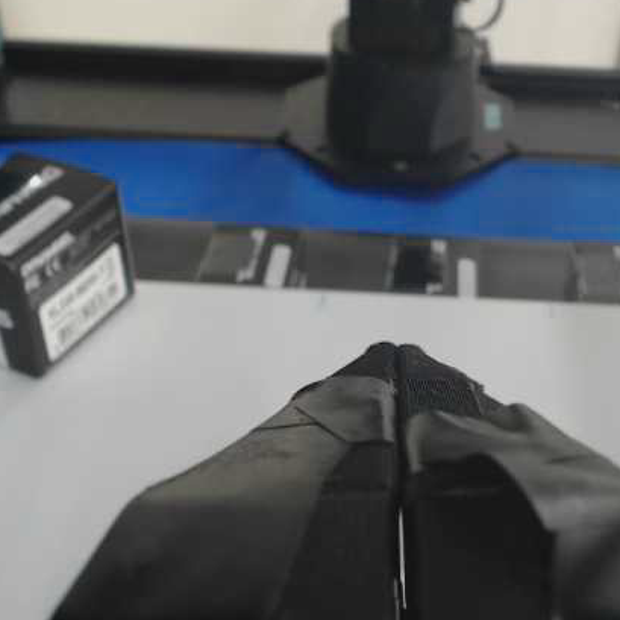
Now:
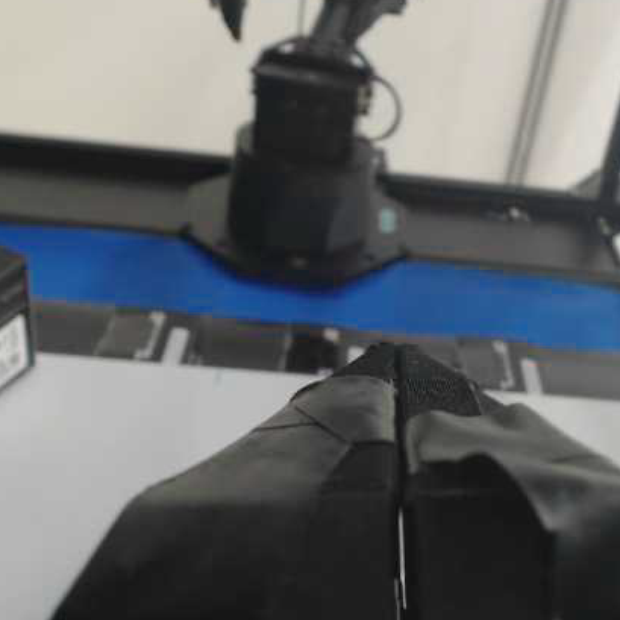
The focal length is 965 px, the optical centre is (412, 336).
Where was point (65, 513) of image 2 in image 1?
[170, 453]
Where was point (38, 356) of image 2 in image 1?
[137, 284]
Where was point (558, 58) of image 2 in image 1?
out of view
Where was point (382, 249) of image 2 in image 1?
[489, 148]
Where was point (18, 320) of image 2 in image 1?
[113, 249]
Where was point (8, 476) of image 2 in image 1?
[110, 416]
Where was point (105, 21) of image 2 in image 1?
out of view
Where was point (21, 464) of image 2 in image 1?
[123, 402]
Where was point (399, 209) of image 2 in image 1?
[505, 104]
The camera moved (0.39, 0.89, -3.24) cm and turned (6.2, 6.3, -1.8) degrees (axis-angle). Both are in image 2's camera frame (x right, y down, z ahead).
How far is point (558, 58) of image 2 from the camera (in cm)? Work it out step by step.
In image 1: out of view, so can't triangulate
Depth ≈ 153.2 cm
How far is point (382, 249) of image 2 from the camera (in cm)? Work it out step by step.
In image 1: (489, 148)
Lens distortion: small
Corrected for the turn = (489, 148) rotated by (-6.2, -6.3, 1.8) degrees = (386, 256)
Disparity in y = 256 - 249 = 7 px, too small to triangulate
Depth ≈ 84.6 cm
